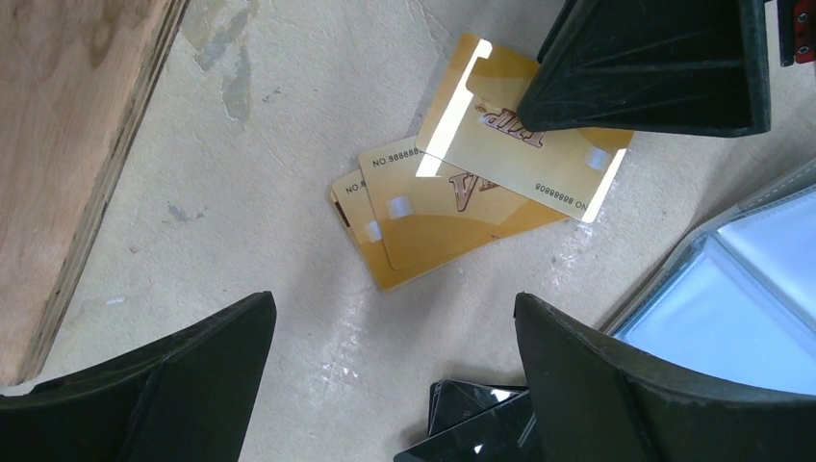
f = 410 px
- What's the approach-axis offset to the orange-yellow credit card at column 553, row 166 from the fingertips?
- 66 mm
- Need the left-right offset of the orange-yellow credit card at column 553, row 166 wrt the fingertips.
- Right: 71 mm
